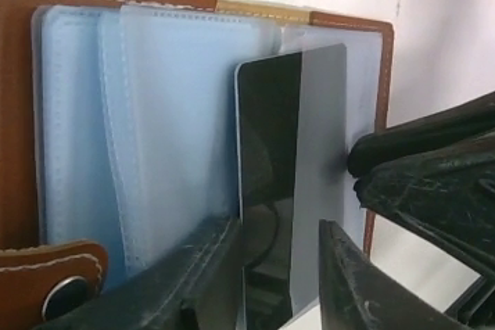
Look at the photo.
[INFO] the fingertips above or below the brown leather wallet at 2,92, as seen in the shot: below
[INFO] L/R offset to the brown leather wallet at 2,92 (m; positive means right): -0.05
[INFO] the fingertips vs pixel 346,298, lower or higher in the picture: higher
